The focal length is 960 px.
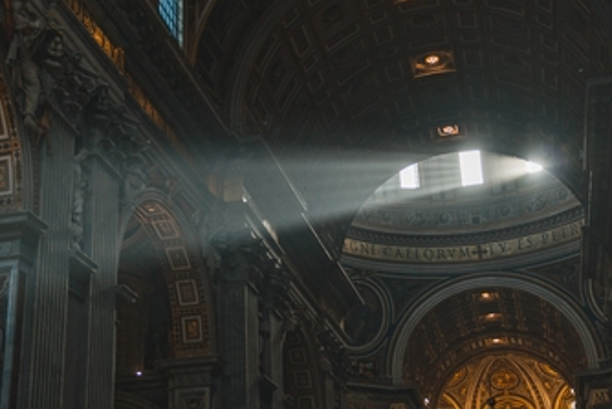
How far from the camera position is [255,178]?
21019mm

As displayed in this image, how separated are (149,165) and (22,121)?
165 inches

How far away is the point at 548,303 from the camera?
3864 cm

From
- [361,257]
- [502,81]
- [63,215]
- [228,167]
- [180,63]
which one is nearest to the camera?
[63,215]

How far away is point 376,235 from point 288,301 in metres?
16.5

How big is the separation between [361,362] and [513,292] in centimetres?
712

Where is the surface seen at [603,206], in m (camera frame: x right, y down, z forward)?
(6.28, 0.06, 21.13)

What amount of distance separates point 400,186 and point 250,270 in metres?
23.3

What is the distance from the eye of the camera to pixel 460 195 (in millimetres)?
41611

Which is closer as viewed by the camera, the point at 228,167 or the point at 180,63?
the point at 180,63

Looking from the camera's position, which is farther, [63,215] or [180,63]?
[180,63]

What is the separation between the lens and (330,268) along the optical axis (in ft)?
89.8

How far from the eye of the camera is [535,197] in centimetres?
3999

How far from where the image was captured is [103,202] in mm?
13813

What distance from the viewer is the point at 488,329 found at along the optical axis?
4438 centimetres

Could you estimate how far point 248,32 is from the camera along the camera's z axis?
2111 centimetres

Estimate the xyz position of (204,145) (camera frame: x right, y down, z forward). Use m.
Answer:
(-2.05, -1.17, 19.13)

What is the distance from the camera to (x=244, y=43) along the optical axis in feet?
69.2

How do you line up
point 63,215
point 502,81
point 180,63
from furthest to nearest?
1. point 502,81
2. point 180,63
3. point 63,215

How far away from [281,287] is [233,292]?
269 centimetres

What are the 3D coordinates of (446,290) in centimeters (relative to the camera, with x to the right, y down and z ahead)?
(554, 347, 3893)

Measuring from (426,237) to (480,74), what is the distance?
14927 mm

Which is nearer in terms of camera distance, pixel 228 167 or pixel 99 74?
pixel 99 74
